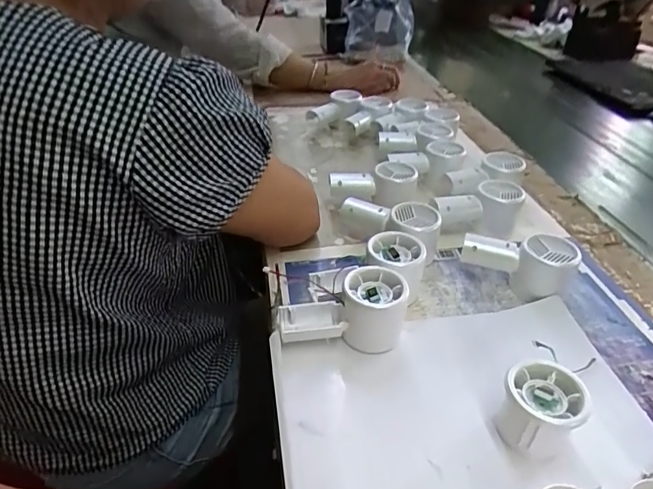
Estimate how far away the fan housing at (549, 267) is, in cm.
50.0
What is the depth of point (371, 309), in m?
0.415
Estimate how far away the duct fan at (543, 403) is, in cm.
36.2
